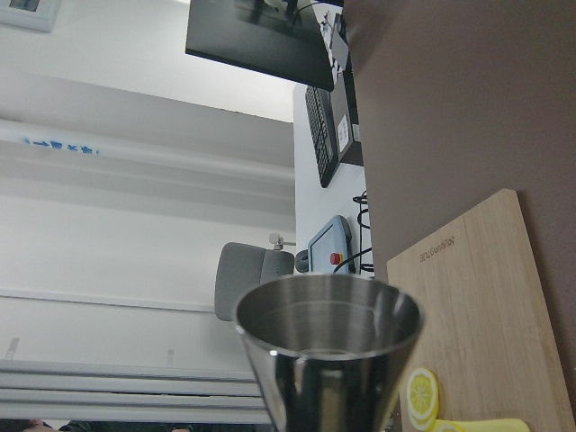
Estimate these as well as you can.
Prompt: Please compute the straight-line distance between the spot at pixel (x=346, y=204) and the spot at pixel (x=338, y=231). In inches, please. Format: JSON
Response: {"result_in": 3.4}

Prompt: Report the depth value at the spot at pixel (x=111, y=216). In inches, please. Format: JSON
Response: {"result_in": 101.7}

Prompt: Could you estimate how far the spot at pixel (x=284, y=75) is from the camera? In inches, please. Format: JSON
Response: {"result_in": 34.3}

